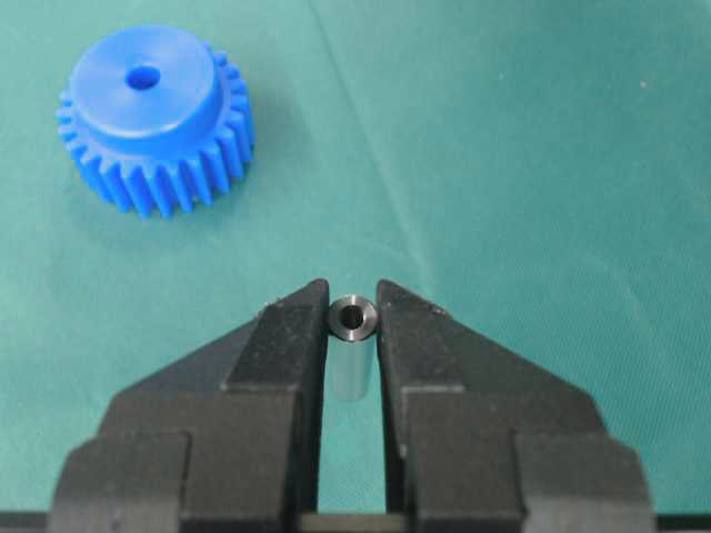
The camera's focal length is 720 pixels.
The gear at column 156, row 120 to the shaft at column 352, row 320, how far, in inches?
6.6 inches
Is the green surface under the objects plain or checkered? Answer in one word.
Plain
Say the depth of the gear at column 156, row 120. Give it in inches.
11.0 inches
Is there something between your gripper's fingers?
Yes, there is.
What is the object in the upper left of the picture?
A blue plastic gear.
